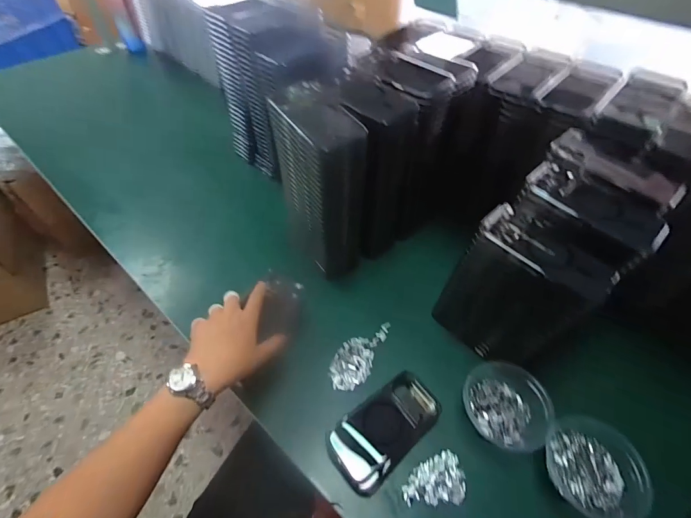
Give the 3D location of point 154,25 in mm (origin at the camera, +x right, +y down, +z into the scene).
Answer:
(-672, -825, 1260)

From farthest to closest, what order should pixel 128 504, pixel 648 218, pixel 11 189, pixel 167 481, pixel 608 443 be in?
pixel 11 189
pixel 167 481
pixel 608 443
pixel 648 218
pixel 128 504

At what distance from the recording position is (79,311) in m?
1.495

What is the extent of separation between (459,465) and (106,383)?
4.360ft

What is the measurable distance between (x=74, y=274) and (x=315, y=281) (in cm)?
151.9

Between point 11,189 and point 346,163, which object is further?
point 11,189

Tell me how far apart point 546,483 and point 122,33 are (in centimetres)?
172.2

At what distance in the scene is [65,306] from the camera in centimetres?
151.4

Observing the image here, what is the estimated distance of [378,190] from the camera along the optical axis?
0.562m

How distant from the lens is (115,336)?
139.5 cm

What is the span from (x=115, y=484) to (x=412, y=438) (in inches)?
13.30

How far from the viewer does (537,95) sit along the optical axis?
1.820 feet

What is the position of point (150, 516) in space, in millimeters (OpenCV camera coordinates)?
(-580, 766, 1061)

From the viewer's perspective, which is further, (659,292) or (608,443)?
(659,292)

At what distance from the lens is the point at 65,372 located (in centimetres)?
131.9

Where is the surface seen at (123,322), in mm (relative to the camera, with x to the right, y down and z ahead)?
(-906, 261, 1458)

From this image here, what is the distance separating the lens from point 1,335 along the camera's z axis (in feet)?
4.608

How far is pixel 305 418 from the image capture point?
573mm

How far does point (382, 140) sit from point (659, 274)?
0.552m

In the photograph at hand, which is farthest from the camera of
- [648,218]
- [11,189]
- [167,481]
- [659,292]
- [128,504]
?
[11,189]

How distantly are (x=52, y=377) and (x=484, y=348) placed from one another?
4.989 ft

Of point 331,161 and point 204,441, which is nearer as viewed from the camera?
point 331,161

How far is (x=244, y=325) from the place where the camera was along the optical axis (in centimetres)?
44.0
